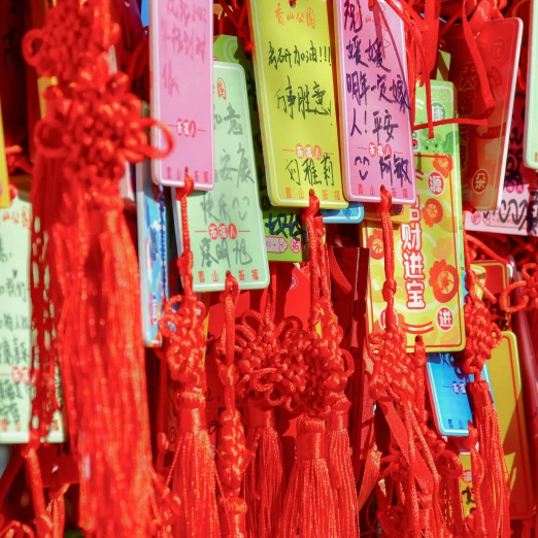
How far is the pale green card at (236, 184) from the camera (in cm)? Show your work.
Edge pixels: (223, 61), (241, 289)
Actual span ~ 12.9 cm
Span in pixels = sqrt((241 - 223)**2 + (289 - 61)**2) = 229 px
Focal length ~ 2960 px
Depth = focal length * actual span / span in pixels = 2960 * 12.9 / 229 = 166.7 cm
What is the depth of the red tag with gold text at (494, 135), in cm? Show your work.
Edge pixels: (487, 21), (486, 210)
Actual span ~ 11.3 cm
Span in pixels = sqrt((487 - 486)**2 + (210 - 21)**2) = 189 px
Depth = focal length * actual span / span in pixels = 2960 * 11.3 / 189 = 177.0 cm
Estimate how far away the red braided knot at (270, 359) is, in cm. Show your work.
Edge pixels: (268, 311), (268, 407)
Actual span ~ 5.5 cm
Span in pixels = 407 - 311 = 96 px
Depth = focal length * actual span / span in pixels = 2960 * 5.5 / 96 = 169.6 cm
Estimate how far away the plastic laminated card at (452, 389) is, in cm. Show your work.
Edge pixels: (449, 352), (450, 436)
Actual span ~ 4.9 cm
Span in pixels = sqrt((450 - 449)**2 + (436 - 352)**2) = 84 px
Depth = focal length * actual span / span in pixels = 2960 * 4.9 / 84 = 172.7 cm
